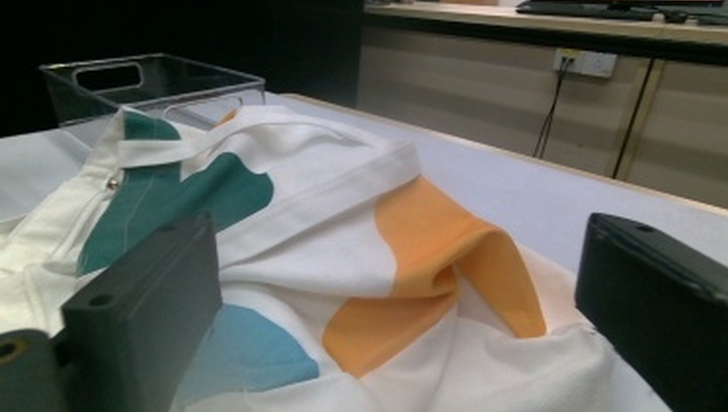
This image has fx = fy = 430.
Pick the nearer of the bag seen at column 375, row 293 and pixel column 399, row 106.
The bag seen at column 375, row 293 sits closer.

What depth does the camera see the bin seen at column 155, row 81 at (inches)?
That's 23.9 inches.

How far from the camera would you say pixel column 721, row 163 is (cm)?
124.4 centimeters, roughly.

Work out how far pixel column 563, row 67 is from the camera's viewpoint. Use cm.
I'd estimate 133.1 centimeters.

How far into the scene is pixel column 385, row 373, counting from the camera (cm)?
19.6 centimeters.

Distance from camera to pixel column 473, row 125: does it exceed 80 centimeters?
Yes.

